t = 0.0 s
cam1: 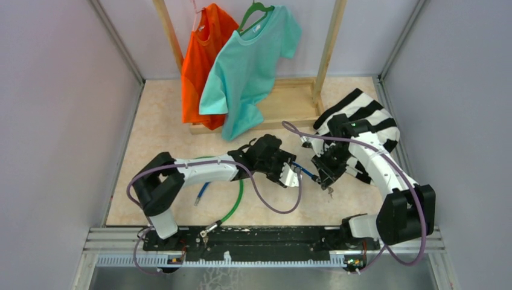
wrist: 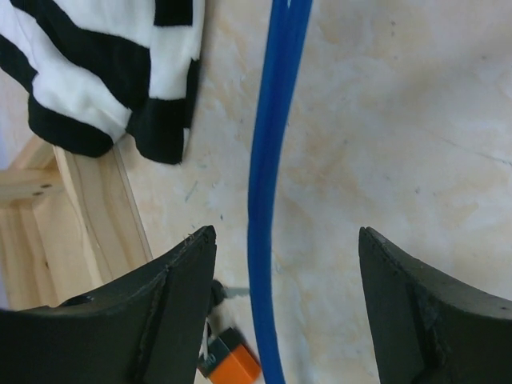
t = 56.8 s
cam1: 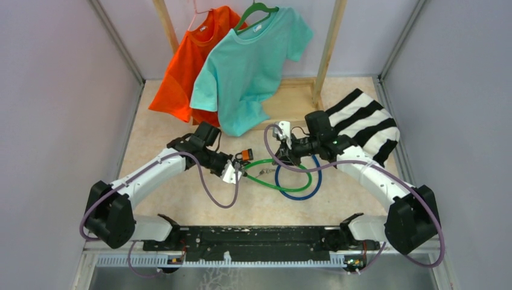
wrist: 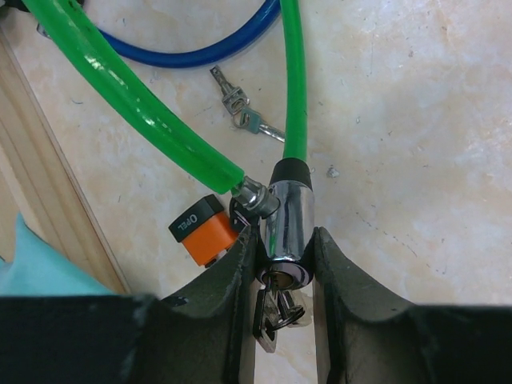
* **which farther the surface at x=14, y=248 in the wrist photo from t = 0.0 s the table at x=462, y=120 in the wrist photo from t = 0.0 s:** surface at x=14, y=248 in the wrist photo from t = 0.0 s
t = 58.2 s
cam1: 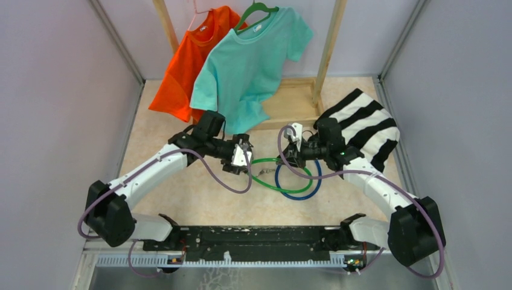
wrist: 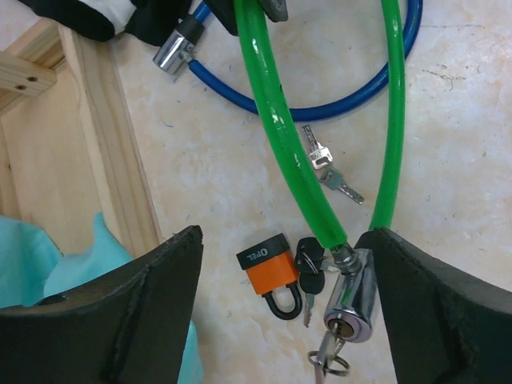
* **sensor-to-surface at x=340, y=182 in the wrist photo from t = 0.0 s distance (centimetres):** 21
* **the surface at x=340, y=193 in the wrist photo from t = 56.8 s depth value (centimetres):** 24
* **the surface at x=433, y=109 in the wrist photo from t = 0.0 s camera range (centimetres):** 17
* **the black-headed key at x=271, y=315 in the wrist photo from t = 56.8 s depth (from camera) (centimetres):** 13
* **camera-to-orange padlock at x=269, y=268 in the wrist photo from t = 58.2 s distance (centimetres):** 30
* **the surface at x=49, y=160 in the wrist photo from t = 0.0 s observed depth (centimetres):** 38
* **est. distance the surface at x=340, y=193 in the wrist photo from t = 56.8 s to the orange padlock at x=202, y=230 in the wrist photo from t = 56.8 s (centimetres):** 11
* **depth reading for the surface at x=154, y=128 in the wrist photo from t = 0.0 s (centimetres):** 28
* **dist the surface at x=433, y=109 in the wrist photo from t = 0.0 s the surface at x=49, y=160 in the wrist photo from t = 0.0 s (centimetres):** 38
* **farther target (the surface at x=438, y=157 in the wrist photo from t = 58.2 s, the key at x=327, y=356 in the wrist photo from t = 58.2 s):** surface at x=438, y=157 in the wrist photo from t = 58.2 s
